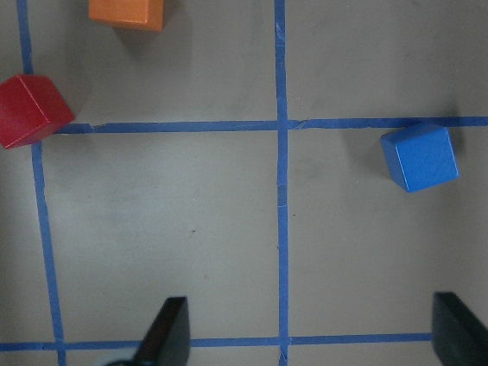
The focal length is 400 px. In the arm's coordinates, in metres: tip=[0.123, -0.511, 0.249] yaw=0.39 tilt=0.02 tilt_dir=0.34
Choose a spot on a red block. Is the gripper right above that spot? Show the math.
Red block: pixel (35, 111)
Spot straight below the gripper: (285, 187)
Offset right in the picture ≈ -0.214 m
Offset up in the picture ≈ 0.082 m
Picture right, in the arm's axes = (cos(yaw), sin(yaw)) = (cos(0.39), sin(0.39)) = (0.925, 0.380)
Picture up, in the arm's axes = (-sin(yaw), cos(yaw)) = (-0.380, 0.925)
Move = offset right · picture right + offset up · picture up = -0.214 · (0.925, 0.380) + 0.082 · (-0.380, 0.925) = (-0.229, -0.005) m
Goal = tip + move = (0.123, -0.511) + (-0.229, -0.005) = (-0.106, -0.516) m
Length of the move = √((-0.229)² + (-0.005)²) = 0.229 m
Lined up (within 0.02 m)? 0.229 ≥ 0.02, so no
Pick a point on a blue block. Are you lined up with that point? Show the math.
Blue block: pixel (419, 154)
Spot straight below the gripper: (285, 187)
Offset right in the picture ≈ 0.118 m
Offset up in the picture ≈ 0.036 m
Picture right, in the arm's axes = (cos(yaw), sin(yaw)) = (cos(0.39), sin(0.39)) = (0.925, 0.380)
Picture up, in the arm's axes = (-sin(yaw), cos(yaw)) = (-0.380, 0.925)
Move = offset right · picture right + offset up · picture up = 0.118 · (0.925, 0.380) + 0.036 · (-0.380, 0.925) = (0.095, 0.078) m
Goal = tip + move = (0.123, -0.511) + (0.095, 0.078) = (0.218, -0.433) m
Length of the move = √(0.095² + 0.078²) = 0.123 m
Lined up (within 0.02 m)? 0.123 ≥ 0.02, so no
